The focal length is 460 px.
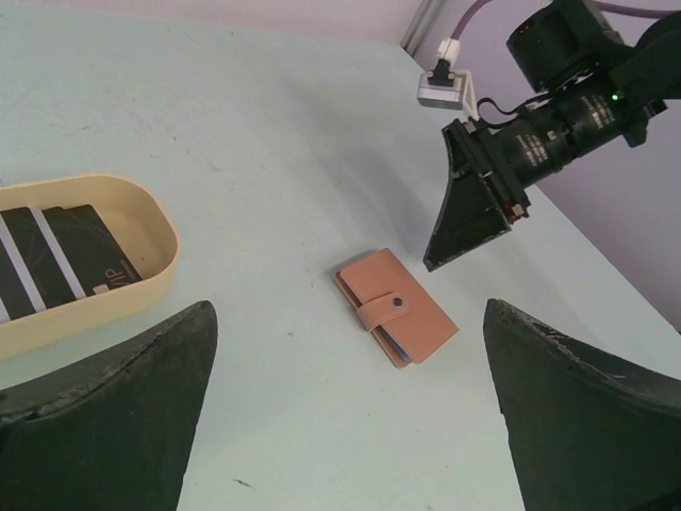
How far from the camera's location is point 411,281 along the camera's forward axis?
1.417 ft

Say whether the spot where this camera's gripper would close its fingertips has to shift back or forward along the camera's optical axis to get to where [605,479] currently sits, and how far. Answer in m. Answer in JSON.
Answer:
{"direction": "back", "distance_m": 0.072}

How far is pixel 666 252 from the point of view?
66.4 centimetres

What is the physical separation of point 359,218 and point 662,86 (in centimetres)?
28.4

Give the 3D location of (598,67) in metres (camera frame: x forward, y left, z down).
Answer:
(0.354, -0.205, -0.149)

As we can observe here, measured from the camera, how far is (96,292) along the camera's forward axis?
300 millimetres

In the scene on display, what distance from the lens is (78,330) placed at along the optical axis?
0.974 ft

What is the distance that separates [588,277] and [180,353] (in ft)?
2.03

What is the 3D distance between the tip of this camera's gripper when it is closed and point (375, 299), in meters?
0.25

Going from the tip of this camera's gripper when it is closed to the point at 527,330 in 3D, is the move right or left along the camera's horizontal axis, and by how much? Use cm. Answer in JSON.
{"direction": "right", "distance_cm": 4.4}

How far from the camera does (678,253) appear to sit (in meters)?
0.65

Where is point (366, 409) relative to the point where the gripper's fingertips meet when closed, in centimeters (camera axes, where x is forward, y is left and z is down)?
(20.1, -1.7, 10.0)

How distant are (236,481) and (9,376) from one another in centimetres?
14.7

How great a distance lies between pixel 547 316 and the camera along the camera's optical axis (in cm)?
51.5

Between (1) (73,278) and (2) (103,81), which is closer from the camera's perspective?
(1) (73,278)

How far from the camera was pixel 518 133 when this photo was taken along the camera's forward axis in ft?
1.22

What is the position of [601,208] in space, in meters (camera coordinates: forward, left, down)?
(0.716, -0.419, -0.076)

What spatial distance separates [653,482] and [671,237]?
2.431ft

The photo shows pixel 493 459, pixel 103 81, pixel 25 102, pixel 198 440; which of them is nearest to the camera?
pixel 198 440

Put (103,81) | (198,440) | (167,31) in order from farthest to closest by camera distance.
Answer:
(167,31) → (103,81) → (198,440)

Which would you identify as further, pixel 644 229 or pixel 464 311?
pixel 644 229

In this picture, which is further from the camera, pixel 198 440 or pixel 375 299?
pixel 375 299

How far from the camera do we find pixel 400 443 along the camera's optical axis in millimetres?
343

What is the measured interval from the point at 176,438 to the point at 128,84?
461 millimetres

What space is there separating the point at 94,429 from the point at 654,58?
398mm

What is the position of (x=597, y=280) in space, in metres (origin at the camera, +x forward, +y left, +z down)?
(0.612, -0.352, 0.034)

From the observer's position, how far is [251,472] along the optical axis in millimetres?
290
